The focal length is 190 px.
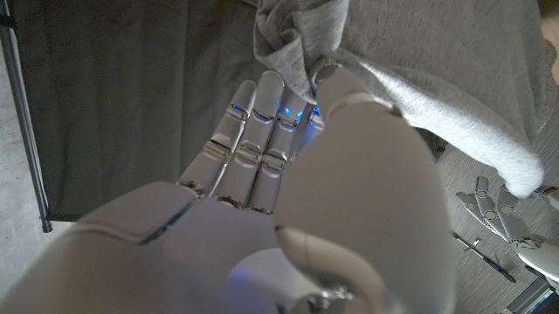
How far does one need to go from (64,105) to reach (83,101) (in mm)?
53

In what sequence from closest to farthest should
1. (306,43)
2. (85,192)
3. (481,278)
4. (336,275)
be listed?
(336,275)
(306,43)
(85,192)
(481,278)

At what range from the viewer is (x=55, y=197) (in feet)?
2.150

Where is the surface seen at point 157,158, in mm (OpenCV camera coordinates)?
(-412, -11, 674)

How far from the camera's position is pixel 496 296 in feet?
4.517

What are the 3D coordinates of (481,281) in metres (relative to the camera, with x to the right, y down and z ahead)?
(1.514, 0.814, 1.425)

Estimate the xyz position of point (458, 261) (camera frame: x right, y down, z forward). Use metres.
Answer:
(1.425, 0.717, 1.506)

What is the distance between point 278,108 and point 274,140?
0.062ft

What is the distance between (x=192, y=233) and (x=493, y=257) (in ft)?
7.012

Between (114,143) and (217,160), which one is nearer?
(217,160)

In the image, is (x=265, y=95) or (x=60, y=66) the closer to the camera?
(x=265, y=95)

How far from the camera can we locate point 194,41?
569 mm

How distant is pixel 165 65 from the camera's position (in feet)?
1.895

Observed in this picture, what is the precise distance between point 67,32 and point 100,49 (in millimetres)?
74

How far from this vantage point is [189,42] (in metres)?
0.568

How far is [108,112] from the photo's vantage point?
0.594 metres

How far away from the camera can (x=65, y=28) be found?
1.656 ft

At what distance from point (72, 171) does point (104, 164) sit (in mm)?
98

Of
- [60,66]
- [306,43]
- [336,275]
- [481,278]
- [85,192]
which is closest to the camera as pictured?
[336,275]

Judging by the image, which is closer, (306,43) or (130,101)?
(306,43)

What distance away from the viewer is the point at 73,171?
635 millimetres

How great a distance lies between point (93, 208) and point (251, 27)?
2.598 feet

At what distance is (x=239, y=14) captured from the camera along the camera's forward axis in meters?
0.568
